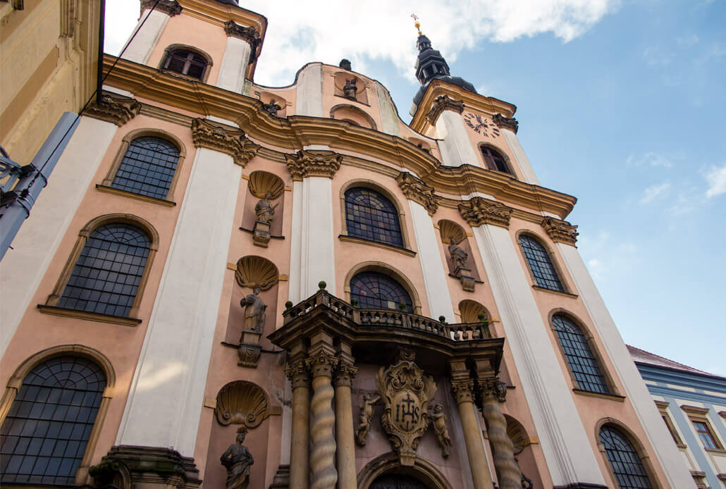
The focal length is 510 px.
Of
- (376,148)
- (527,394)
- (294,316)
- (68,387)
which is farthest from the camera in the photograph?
(376,148)

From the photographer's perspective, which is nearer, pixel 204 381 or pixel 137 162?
pixel 204 381

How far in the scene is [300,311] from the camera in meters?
12.2

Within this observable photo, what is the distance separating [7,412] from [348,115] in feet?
54.8

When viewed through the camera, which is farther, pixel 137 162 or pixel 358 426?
pixel 137 162

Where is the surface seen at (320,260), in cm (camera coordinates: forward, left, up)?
(1470, 123, -46)

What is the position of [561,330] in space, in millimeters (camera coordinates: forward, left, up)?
(17875, -6960, -3029)

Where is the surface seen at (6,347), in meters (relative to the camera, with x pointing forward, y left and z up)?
(9.99, 6.99, -2.02)

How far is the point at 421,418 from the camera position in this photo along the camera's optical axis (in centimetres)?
1185

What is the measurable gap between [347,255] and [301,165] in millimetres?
4108

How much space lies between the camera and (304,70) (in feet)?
76.6

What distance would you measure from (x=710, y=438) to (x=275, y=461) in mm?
19380

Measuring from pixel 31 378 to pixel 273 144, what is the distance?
11.2 m

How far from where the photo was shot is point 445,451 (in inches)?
468

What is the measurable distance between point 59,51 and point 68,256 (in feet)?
15.2

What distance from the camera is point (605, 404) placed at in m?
15.9

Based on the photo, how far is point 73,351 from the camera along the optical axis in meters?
10.5

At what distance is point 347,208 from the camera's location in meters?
17.5

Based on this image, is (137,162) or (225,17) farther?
(225,17)

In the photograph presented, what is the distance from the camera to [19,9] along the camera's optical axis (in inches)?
356

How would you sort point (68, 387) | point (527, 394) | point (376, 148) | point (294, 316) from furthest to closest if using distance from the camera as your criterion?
point (376, 148)
point (527, 394)
point (294, 316)
point (68, 387)

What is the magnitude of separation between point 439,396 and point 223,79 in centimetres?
1399

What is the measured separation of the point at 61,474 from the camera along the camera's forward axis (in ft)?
30.2
